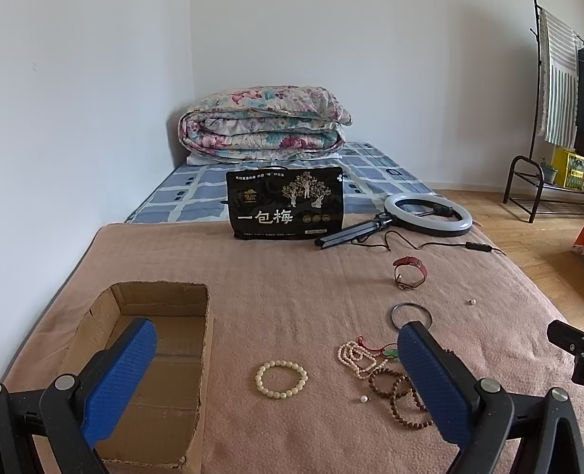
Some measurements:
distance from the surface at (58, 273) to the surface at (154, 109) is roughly 75.4cm
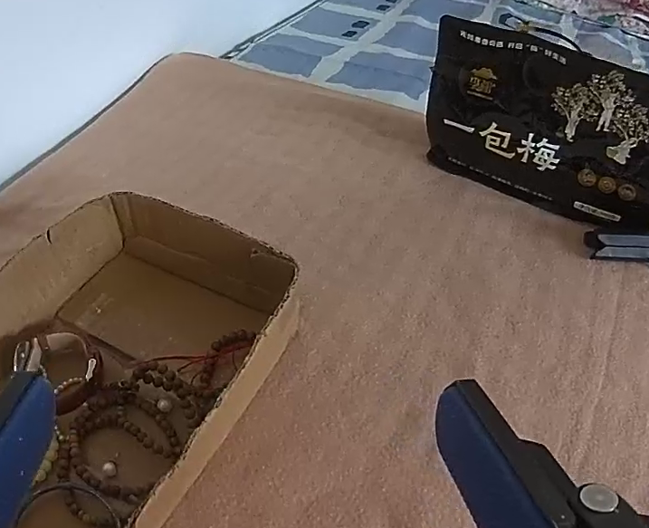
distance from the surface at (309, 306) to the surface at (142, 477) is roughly 17.0cm
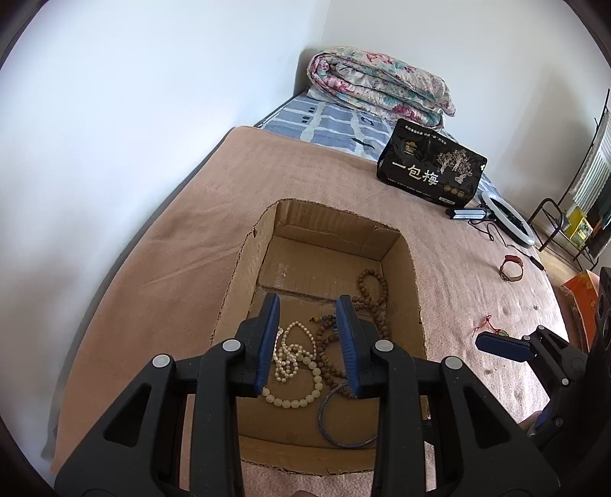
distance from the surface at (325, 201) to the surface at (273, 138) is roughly 23.0cm
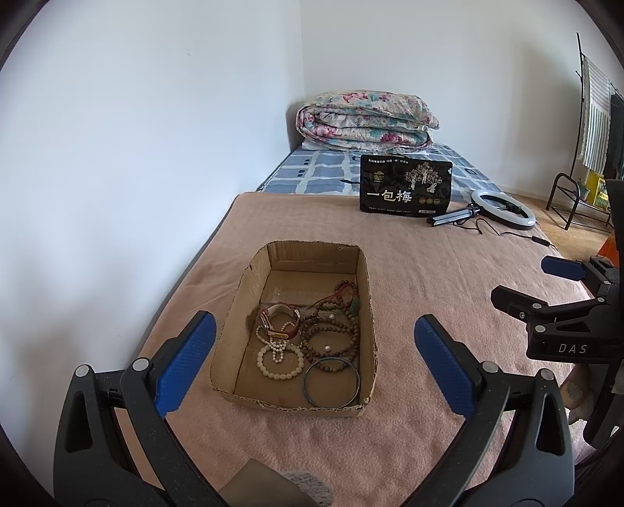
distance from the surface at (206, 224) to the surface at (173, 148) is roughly 20.5cm
